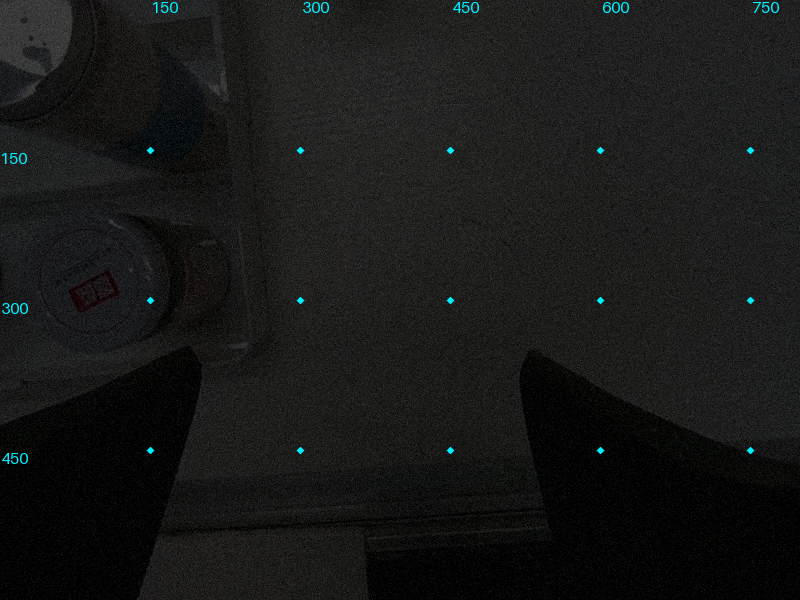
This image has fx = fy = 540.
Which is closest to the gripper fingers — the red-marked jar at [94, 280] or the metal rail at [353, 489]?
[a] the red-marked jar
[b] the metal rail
[a] the red-marked jar

